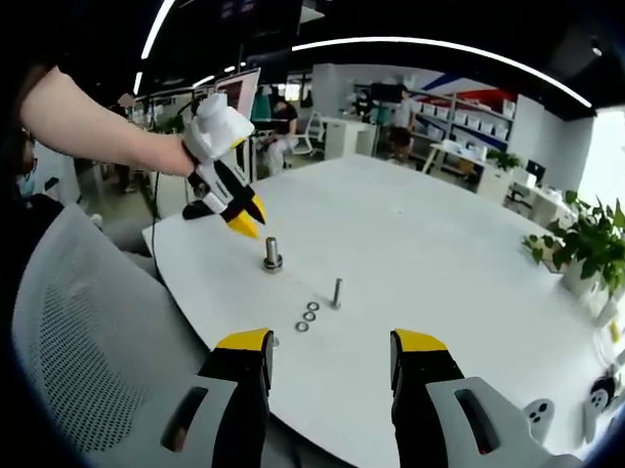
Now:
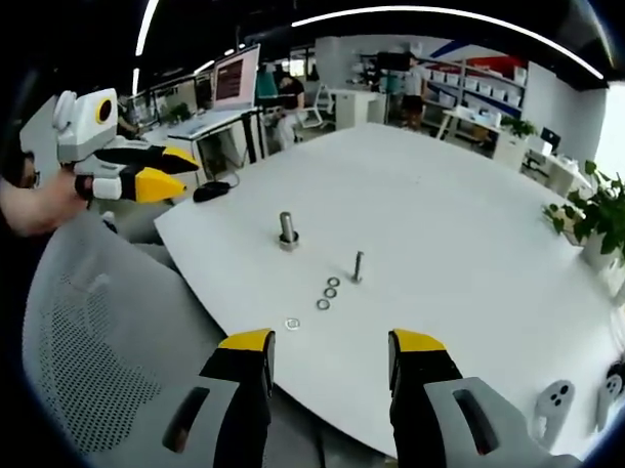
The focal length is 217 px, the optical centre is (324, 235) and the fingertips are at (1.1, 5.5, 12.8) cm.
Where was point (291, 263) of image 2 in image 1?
[273, 287]
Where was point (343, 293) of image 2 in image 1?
[322, 317]
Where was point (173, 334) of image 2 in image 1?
[158, 343]
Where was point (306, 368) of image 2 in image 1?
[285, 385]
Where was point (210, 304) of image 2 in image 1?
[194, 319]
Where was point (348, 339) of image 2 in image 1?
[326, 360]
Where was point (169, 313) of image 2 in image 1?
[155, 324]
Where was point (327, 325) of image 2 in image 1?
[307, 346]
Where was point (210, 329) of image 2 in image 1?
[193, 342]
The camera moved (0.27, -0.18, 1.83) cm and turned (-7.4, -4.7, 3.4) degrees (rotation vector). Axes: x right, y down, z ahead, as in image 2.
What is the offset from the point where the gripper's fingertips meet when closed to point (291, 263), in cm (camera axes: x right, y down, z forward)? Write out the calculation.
Same point in image 1: (273, 287)
Lens distortion: small
With the camera's turn undone = (273, 287) rotated by (7.4, 4.7, -3.4) degrees = (295, 260)
Parallax in x = 295 - 291 = 4 px, too small to triangulate
Depth by eye ~ 35.1 cm
Right of the camera = (x - centre x) * depth / focal length = (291 - 324) * 35.1 / 217 = -5.3 cm
Down from the camera = (y - centre y) * depth / focal length = (263 - 235) * 35.1 / 217 = 4.5 cm
Offset = (right, down, depth) - fingertips = (-5.3, 4.5, 35.1) - (1.1, 5.5, 12.8) = (-6.4, -1.0, 22.3) cm
If I closed now, would that point be between the fingertips? no
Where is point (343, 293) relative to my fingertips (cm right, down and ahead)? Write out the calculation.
Same point in image 1: (322, 317)
Lens distortion: small
With the camera's turn undone = (322, 317) rotated by (7.4, 4.7, -3.4) degrees = (343, 286)
Parallax in y = 286 - 293 = -7 px, too small to triangulate
Depth by eye ~ 30.5 cm
Right of the camera ~ 2.8 cm
Down from the camera ~ 8.3 cm
Offset = (right, down, depth) - fingertips = (2.8, 8.3, 30.5) - (1.1, 5.5, 12.8) = (1.7, 2.8, 17.7) cm
If I closed now, would that point be between the fingertips? no
